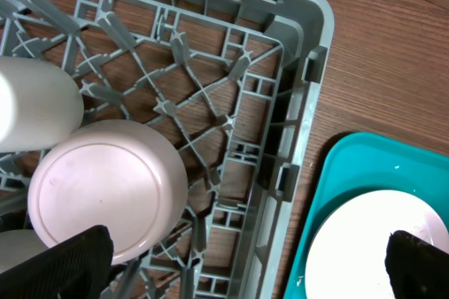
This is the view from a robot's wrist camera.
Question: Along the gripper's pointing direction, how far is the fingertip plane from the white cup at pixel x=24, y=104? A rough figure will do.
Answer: 95mm

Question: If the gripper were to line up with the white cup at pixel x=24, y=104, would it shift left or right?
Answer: left

